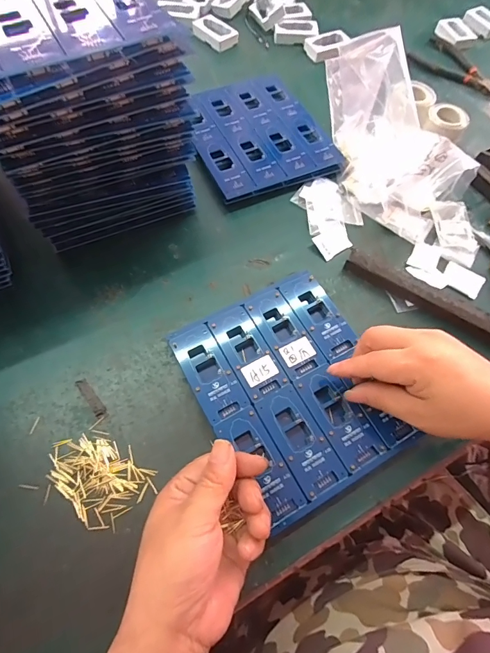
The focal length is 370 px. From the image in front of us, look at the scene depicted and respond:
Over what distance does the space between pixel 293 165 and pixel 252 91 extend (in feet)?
0.48

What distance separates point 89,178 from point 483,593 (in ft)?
1.65

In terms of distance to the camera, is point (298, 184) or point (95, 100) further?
point (298, 184)

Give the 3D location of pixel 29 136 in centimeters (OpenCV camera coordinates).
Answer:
(-15.8, -13.9, 27.2)

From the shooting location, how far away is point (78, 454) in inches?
12.45

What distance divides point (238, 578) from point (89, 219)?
0.35 m

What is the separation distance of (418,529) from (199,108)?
1.958ft

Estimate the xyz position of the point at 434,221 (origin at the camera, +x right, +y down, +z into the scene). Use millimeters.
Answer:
(220, -122, 429)

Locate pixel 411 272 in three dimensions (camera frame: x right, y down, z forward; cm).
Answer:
(18.3, -5.9, 40.8)

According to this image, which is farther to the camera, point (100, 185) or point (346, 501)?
point (100, 185)

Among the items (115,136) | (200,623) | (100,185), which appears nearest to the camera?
(200,623)

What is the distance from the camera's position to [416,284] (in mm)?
382

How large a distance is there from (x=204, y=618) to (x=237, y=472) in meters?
0.09

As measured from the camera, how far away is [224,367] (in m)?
0.34

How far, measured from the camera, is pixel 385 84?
1.344 ft

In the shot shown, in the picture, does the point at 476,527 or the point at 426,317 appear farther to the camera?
the point at 476,527

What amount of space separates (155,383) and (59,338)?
0.11 metres

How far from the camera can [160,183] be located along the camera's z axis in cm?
37.5

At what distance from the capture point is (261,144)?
463 millimetres

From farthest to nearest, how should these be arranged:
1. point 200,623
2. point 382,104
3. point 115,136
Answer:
point 382,104, point 115,136, point 200,623

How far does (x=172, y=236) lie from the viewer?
1.375 ft

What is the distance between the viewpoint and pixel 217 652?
0.38 metres

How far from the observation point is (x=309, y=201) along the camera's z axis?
1.437 ft
